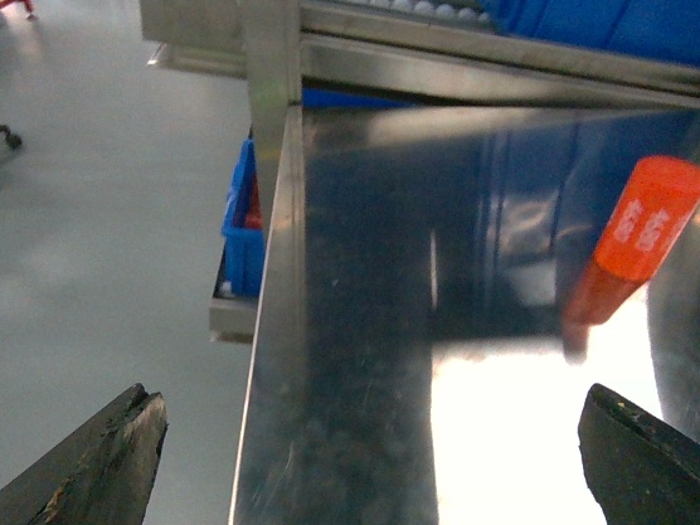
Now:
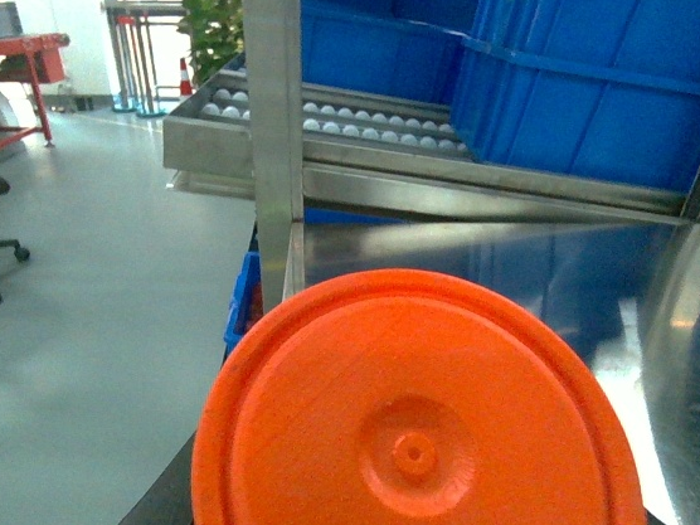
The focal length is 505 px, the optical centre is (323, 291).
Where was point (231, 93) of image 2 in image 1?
out of view
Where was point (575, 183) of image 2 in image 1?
[610, 61]
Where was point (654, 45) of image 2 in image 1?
out of view
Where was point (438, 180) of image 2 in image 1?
[454, 57]
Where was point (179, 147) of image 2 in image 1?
[159, 15]
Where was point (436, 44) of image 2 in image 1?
out of view
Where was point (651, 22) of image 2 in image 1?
out of view
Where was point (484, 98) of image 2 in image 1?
out of view
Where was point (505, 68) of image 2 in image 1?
out of view
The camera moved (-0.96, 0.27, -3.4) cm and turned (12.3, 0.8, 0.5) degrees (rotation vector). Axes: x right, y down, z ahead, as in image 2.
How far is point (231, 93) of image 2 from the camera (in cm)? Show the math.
In image 1: out of view, so can't triangulate
Depth by eye ≈ 105.2 cm
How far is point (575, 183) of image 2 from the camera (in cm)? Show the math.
In image 1: (610, 61)
Lens distortion: small
With the camera's turn undone = (610, 61) rotated by (-12.3, -0.8, -0.5) degrees = (580, 181)
Parallax in x = 580 − 575 = 5 px, too small to triangulate
Depth by eye ≈ 74.0 cm
